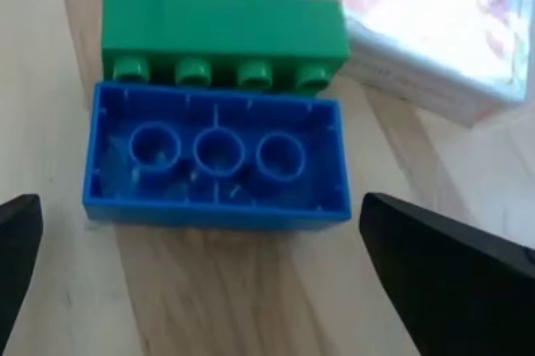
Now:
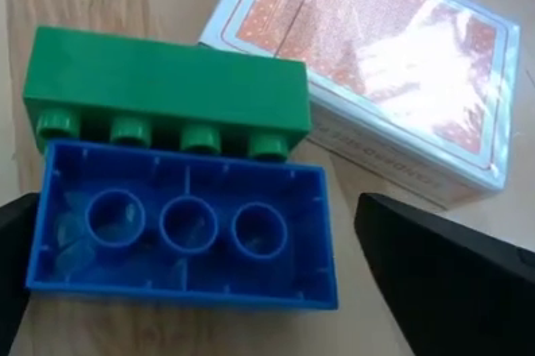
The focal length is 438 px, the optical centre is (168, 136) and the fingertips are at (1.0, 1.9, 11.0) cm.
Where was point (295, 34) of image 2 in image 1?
out of view
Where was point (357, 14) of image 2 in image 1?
out of view
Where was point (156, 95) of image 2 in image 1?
[213, 38]
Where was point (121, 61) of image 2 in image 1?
[181, 11]
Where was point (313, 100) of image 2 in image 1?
[348, 31]
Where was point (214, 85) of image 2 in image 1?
[264, 25]
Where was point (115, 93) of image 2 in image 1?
[177, 39]
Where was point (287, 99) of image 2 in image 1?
[327, 32]
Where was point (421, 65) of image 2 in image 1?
out of view
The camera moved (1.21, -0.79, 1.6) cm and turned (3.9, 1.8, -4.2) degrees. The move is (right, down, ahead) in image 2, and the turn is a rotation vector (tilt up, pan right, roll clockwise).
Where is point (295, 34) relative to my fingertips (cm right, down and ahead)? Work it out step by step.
In image 1: out of view, so can't triangulate
Depth by eye ≈ 12.5 cm
Right of the camera = (x - centre x) × depth / focal length = (295 - 168) × 12.5 / 438 = 3.6 cm
Down from the camera = (y - centre y) × depth / focal length = (34 - 136) × 12.5 / 438 = -2.9 cm
Offset = (right, down, depth) - fingertips = (3.6, -2.9, 12.5) - (1.0, 1.9, 11.0) = (2.6, -4.8, 1.5) cm
Between the fingers? no
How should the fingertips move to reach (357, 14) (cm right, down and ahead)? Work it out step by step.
In image 1: out of view, so can't triangulate
Depth by eye ≈ 13.3 cm
Right of the camera = (x - centre x) × depth / focal length = (357 - 168) × 13.3 / 438 = 5.7 cm
Down from the camera = (y - centre y) × depth / focal length = (14 - 136) × 13.3 / 438 = -3.7 cm
Offset = (right, down, depth) - fingertips = (5.7, -3.7, 13.3) - (1.0, 1.9, 11.0) = (4.7, -5.6, 2.3) cm
Between the fingers? no
